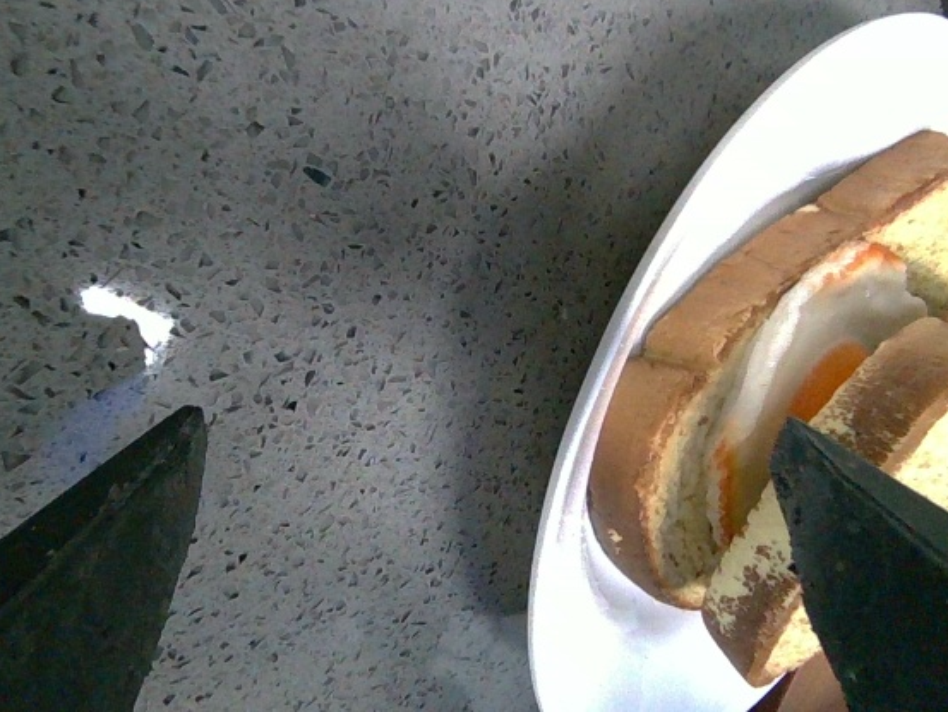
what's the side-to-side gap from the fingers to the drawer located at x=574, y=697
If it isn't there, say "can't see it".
can't see it
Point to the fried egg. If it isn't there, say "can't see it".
x=808, y=361
